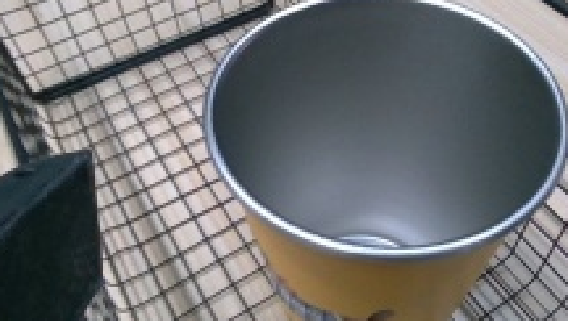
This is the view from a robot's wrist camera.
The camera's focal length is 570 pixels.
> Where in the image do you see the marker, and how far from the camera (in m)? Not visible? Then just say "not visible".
not visible
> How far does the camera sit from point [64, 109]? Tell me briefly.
The depth is 0.30 meters.
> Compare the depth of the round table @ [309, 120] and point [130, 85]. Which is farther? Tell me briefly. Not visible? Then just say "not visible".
not visible
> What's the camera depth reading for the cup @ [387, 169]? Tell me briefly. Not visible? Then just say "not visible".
That's 0.21 meters.
